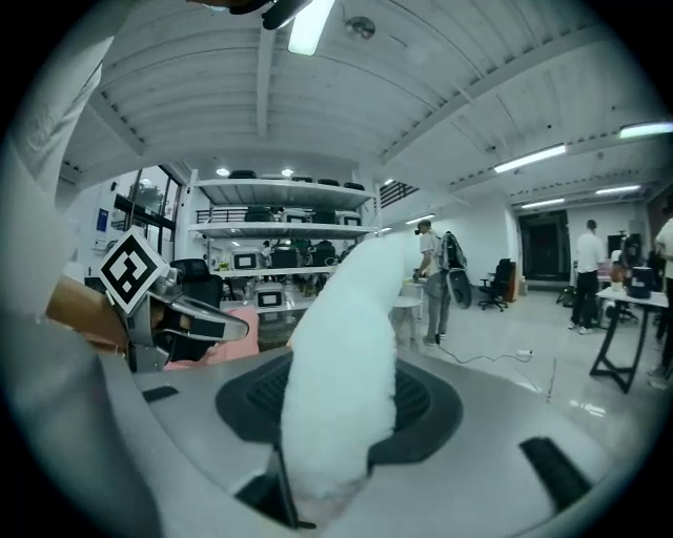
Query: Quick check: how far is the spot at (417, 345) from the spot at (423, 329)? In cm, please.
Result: 58.5 centimeters.
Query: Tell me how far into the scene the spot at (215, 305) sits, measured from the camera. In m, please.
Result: 1.057 meters.
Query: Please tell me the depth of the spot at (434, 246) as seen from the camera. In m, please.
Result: 1.714 meters.
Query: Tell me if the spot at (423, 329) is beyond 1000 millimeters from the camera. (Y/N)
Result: Y.
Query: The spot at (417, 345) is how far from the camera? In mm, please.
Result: 1812 millimeters.
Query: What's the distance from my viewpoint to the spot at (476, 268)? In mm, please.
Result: 3675 millimeters.
